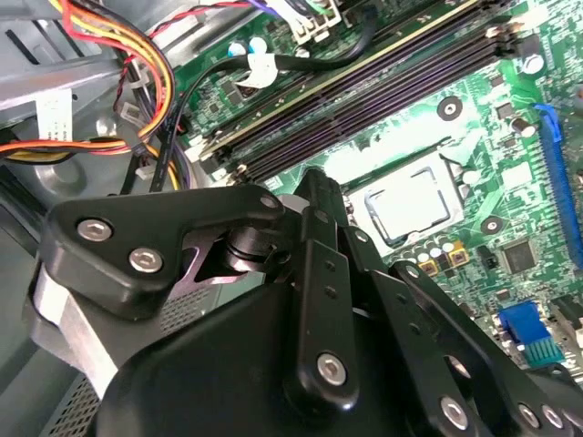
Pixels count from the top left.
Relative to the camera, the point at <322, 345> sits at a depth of 6.8cm.
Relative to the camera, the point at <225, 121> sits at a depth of 18.3cm.
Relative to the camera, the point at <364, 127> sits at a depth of 17.9cm.
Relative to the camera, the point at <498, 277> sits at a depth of 22.4cm.
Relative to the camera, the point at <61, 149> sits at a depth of 14.6cm.
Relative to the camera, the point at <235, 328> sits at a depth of 7.1cm.
